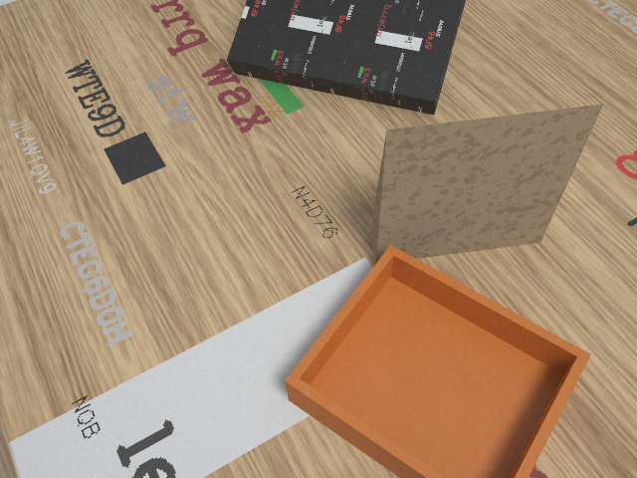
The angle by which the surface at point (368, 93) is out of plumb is 22 deg.
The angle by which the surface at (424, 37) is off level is 23 deg.
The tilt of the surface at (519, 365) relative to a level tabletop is 0 deg.
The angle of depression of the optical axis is 55 deg.
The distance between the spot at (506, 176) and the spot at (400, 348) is 8.5 centimeters.
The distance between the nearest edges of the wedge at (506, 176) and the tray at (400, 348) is 0.4 centimeters.
